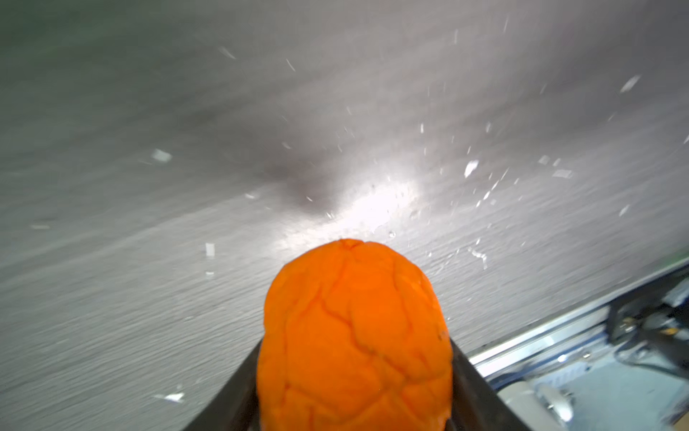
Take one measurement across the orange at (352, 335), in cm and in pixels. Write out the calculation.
True size ≈ 5.2 cm
Edges: (265, 335), (448, 335)
Size in the image = 448 − 265 = 183 px
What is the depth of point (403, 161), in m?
0.160
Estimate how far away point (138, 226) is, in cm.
13.6
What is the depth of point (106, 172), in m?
0.124
